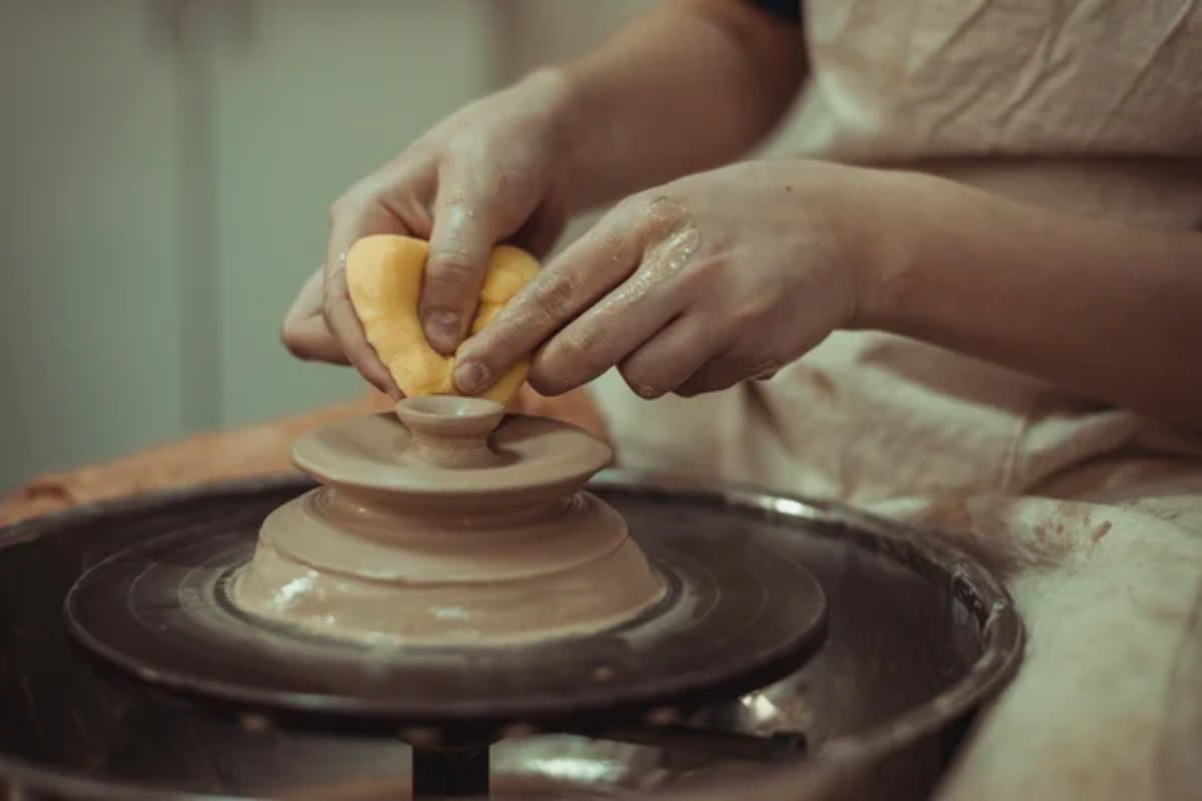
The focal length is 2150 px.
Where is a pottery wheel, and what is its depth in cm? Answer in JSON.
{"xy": [455, 679], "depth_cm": 80.1}
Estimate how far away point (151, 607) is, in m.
0.87
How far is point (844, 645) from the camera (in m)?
0.99
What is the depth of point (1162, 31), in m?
1.00
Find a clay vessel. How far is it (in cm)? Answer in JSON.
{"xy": [449, 533], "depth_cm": 85.1}
